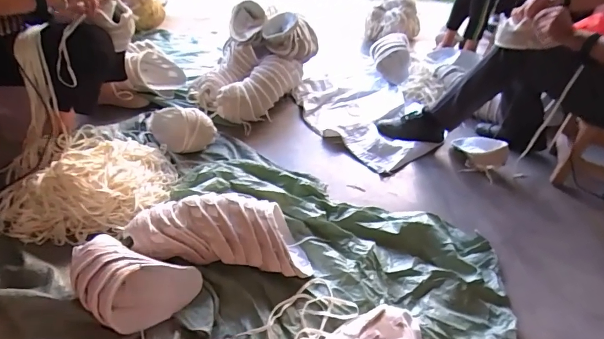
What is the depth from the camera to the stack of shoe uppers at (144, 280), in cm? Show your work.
Edges: (72, 250), (196, 295)
Real span parallel to the image plane: about 29.7 cm
Span in pixels = sqrt((196 - 72)^2 + (295 - 250)^2) = 132 px
Focal length: about 380 px
Distance from the camera = focal length * real span / span in pixels = 380 * 29.7 / 132 = 85.5 cm
